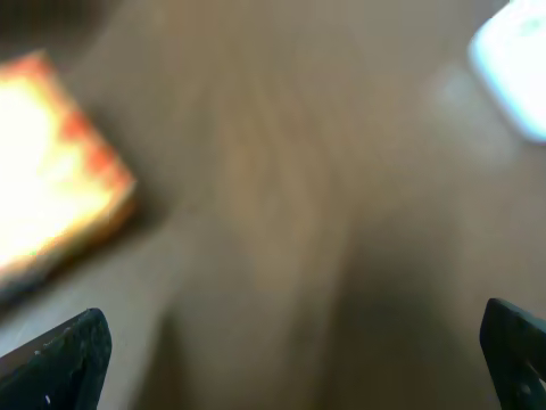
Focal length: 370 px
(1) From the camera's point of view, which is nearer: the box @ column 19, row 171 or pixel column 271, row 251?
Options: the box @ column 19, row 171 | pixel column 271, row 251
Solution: the box @ column 19, row 171
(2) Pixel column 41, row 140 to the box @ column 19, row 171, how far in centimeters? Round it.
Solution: 1 cm
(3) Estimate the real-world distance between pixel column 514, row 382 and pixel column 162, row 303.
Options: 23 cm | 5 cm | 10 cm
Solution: 10 cm
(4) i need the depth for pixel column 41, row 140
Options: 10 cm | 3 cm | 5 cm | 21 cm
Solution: 10 cm
